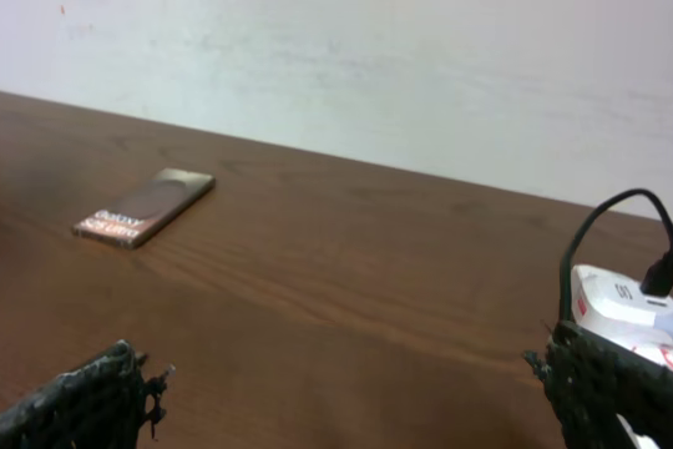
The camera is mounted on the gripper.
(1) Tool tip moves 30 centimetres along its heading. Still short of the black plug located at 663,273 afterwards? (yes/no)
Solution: No.
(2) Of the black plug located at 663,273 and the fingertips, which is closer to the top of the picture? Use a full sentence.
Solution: The black plug located at 663,273 is nearer the top of the picture than the fingertips.
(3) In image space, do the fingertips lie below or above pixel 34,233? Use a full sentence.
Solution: In the image, the fingertips are below pixel 34,233.
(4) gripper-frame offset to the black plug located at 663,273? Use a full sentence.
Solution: It's 24 centimetres right, 8 centimetres down and 18 centimetres forward in the gripper's frame.
